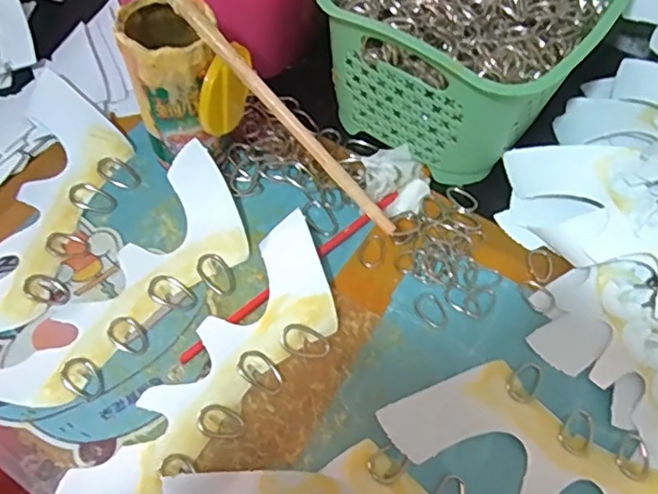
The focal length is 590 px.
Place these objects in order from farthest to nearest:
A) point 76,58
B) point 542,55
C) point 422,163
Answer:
point 76,58 → point 422,163 → point 542,55

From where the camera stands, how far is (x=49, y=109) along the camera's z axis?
0.488m

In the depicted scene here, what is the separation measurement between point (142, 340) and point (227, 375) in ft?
0.220

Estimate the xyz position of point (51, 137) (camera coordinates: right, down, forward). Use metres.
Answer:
(-0.226, -0.089, 0.490)

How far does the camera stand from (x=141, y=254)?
440 mm

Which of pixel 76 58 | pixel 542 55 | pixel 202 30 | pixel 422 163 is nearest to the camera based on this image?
pixel 202 30

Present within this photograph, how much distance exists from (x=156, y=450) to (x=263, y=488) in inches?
2.76

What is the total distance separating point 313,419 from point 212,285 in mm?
123

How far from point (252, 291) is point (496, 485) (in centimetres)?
20.7

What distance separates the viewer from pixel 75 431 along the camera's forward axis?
36.4 centimetres

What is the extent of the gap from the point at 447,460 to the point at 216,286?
0.199 metres

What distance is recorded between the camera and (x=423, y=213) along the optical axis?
46.9 cm

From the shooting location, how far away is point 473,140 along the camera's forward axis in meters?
0.444

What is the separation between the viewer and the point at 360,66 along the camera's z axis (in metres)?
0.443

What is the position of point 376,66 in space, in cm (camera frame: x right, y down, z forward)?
(3.4, -12.9, 42.5)

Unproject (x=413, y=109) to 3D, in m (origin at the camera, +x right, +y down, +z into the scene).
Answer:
(0.062, -0.101, 0.435)

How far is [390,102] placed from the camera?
0.448 metres

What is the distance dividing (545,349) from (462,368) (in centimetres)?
6.2

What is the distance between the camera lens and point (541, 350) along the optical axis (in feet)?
1.329

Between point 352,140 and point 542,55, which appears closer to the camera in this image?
point 542,55

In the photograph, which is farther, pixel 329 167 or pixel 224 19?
pixel 224 19

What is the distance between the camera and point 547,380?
1.288 feet
